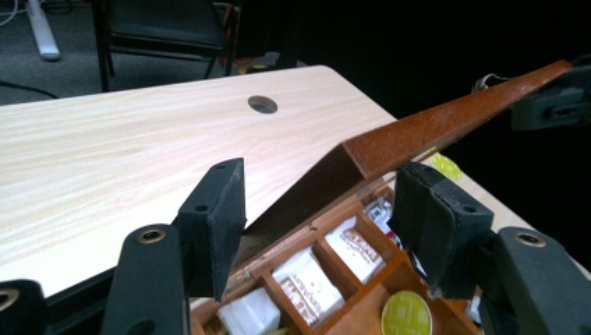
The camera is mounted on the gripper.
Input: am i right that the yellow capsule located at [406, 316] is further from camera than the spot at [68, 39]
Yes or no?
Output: No
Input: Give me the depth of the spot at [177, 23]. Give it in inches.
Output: 40.8 inches
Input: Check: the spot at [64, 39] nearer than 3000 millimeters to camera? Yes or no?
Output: Yes
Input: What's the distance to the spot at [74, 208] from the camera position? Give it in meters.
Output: 0.277 meters
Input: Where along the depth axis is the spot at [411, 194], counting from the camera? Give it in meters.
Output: 0.084 meters
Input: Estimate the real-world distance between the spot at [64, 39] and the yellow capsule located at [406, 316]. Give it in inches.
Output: 72.2 inches
